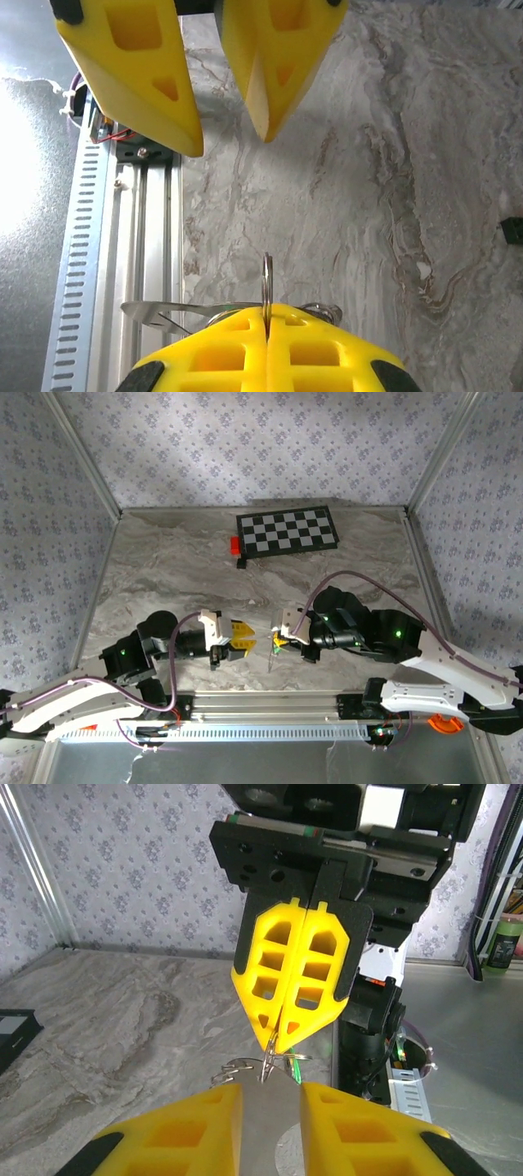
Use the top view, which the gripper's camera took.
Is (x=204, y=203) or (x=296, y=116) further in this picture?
(x=296, y=116)

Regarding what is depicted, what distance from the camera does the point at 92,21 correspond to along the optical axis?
0.235 ft

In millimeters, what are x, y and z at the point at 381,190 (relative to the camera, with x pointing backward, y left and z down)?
(-453, -164, -8)

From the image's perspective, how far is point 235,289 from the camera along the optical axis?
14.64 inches

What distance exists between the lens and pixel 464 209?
0.456 meters

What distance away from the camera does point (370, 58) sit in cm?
57.0

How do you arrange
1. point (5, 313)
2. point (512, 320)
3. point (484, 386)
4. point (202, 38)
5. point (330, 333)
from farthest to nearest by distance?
point (202, 38)
point (512, 320)
point (484, 386)
point (5, 313)
point (330, 333)

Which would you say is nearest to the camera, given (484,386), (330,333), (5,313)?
(330,333)

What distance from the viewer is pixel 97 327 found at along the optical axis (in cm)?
34.0

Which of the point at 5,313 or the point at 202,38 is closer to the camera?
the point at 5,313

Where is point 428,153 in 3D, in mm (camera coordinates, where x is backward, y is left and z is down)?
(-492, -248, -63)

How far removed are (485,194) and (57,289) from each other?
55.8cm

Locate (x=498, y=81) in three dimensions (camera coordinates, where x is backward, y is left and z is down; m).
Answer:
(-0.585, -0.420, -0.203)

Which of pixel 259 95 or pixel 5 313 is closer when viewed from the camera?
pixel 259 95

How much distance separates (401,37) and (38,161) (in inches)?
24.38

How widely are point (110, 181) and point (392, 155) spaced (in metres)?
0.385

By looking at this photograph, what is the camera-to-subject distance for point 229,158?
447mm

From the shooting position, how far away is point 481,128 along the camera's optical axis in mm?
528

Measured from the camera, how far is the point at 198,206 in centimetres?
41.1

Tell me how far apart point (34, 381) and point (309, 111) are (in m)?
0.456

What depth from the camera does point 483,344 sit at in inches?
14.85

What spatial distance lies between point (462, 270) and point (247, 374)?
17.39 inches

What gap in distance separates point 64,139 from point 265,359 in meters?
0.458
